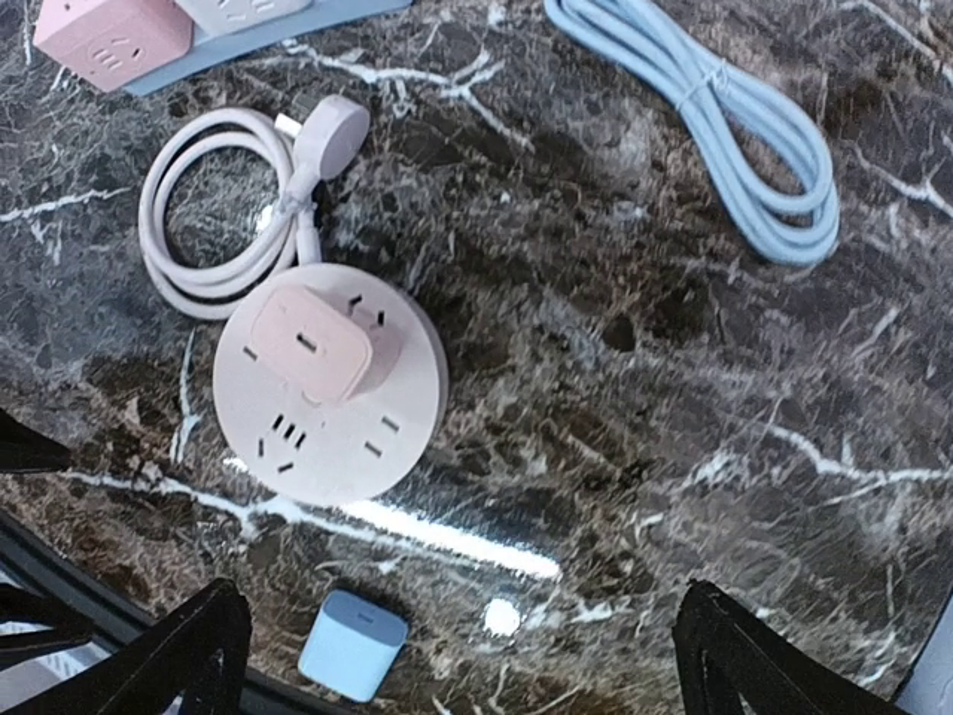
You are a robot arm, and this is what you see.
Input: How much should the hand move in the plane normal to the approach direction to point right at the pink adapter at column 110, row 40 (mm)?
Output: Go 165 millimetres to the left and 149 millimetres up.
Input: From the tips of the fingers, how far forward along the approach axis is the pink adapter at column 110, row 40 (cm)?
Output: Looks like 15.1 centimetres.
